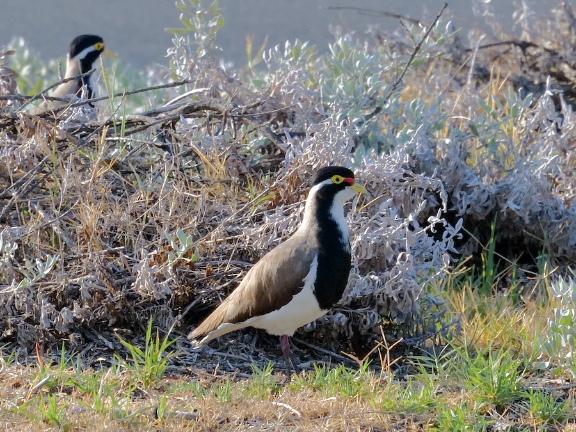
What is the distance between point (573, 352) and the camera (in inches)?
297

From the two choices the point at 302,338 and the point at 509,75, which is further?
the point at 509,75

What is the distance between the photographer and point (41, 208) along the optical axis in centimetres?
930

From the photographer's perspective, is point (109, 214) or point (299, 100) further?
point (299, 100)

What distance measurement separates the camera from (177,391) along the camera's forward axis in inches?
290

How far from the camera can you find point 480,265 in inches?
412

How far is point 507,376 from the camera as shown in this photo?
22.8ft

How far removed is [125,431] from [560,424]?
4.84 feet

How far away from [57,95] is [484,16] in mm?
3004

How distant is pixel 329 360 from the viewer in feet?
28.9

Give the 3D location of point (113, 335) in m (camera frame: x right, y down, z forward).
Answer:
(-0.75, 0.52, 8.55)

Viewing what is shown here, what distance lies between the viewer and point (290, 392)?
24.4 ft

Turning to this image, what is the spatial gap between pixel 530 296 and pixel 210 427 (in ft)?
10.5

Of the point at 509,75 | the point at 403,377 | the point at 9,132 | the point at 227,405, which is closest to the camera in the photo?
the point at 227,405

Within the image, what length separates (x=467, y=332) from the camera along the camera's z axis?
8.85 m

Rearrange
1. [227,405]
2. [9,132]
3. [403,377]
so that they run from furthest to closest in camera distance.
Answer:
[9,132] > [403,377] > [227,405]

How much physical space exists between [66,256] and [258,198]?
36.9 inches

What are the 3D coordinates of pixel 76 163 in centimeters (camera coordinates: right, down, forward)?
(-101, -25, 944)

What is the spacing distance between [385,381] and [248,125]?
98.1 inches

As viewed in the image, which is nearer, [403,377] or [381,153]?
[403,377]

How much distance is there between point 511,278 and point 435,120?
3.06 ft

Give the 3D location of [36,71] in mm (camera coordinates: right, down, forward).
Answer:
(-2154, -1237, 16935)

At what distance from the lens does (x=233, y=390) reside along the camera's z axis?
295 inches
